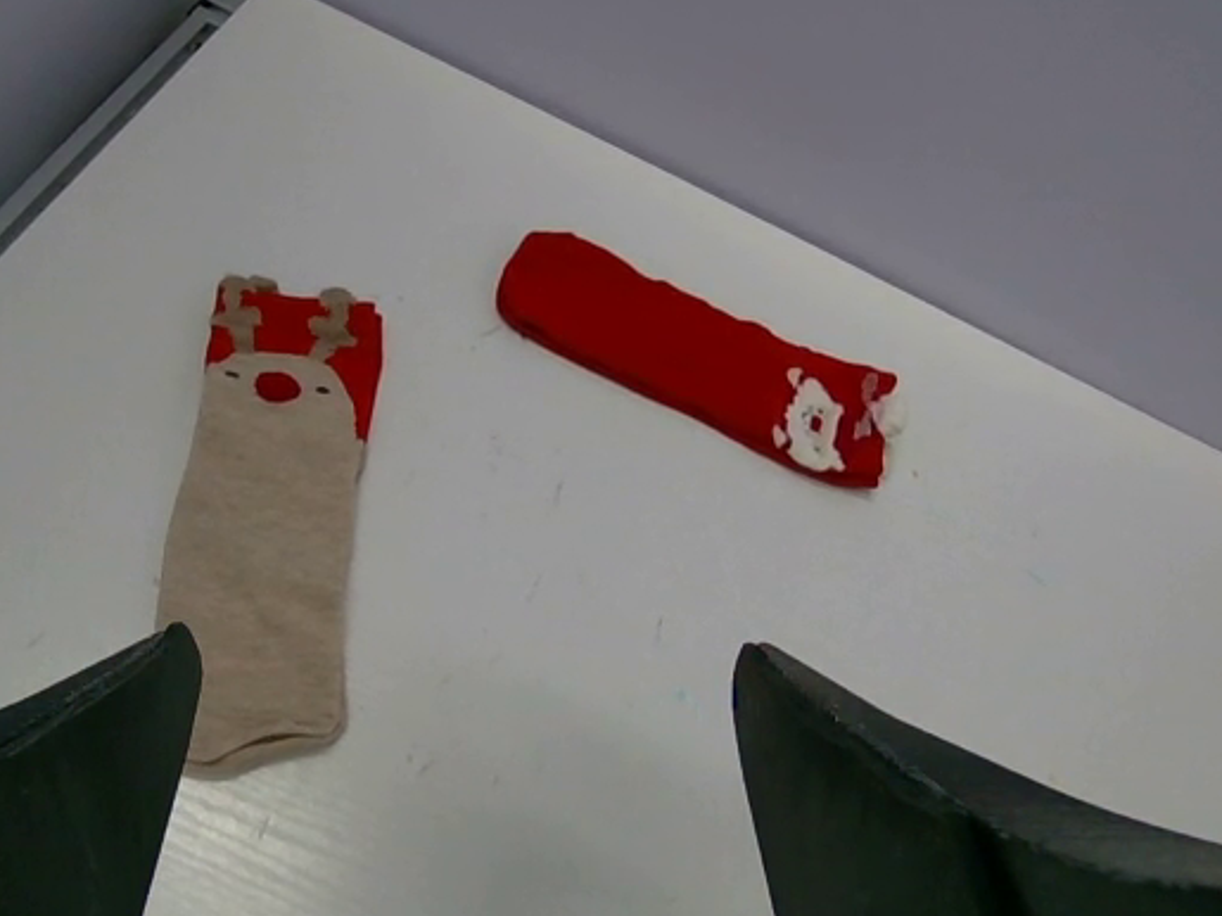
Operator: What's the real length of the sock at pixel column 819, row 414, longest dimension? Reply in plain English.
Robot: Maybe 23.5 cm.
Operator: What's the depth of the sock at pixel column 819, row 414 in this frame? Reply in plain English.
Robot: 52.8 cm from the camera.
